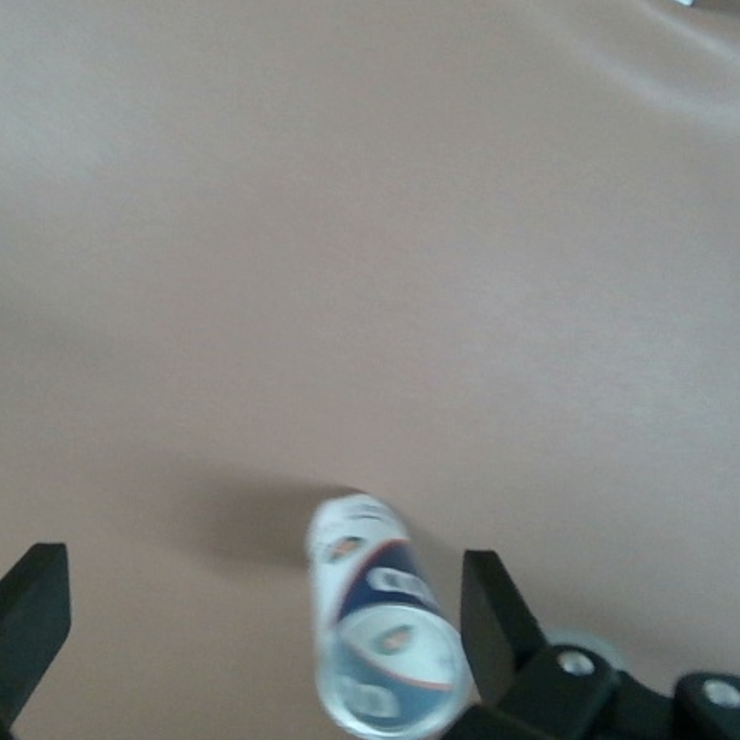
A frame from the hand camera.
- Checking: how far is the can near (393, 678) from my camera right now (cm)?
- Around 34.6 cm.
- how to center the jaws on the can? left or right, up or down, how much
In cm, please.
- Move the gripper 5.4 cm right and 13.3 cm down.
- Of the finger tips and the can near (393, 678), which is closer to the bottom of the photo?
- The can near (393, 678) is nearer the bottom of the photo than the finger tips.
